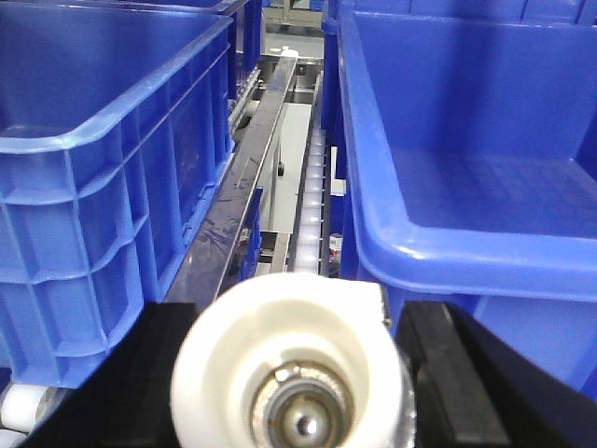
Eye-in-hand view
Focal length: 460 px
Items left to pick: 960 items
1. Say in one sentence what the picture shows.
Large blue bins stand on either side of a narrow gap with metal rails, with a round white and metal part of the gripper in the foreground.
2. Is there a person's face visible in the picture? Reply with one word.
No
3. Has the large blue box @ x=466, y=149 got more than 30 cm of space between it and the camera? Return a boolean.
true
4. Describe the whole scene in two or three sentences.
Two big, open blue bins fill the left and right of the view, and the parts of their insides that can be seen look empty. Between them, metal rails run away from the camera, with more blue containers behind. A white, rounded part with a shiny metal centre sits at the bottom, with dark blurry shapes on both sides of it.
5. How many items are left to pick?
960 items
